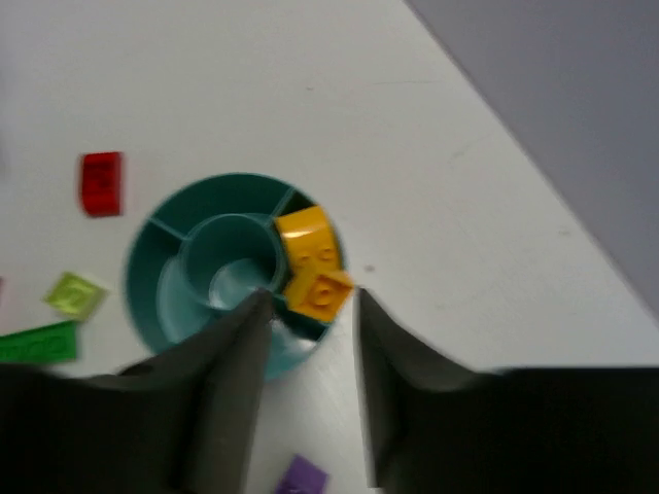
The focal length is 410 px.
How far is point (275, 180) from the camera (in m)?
0.295
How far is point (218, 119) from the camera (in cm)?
41.5
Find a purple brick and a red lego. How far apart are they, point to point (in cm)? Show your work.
Purple brick: pixel (303, 479), depth ≈ 30.6 cm
Red lego: pixel (99, 192), depth ≈ 35.9 cm
Difference in the image plane ≈ 29.4 cm
Depth difference = 35.9 - 30.6 = 5.3 cm
Distance = √(difference in the image plane² + depth difference²) = √(29.4² + 5.3²) = 29.9 cm
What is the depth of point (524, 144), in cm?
43.2
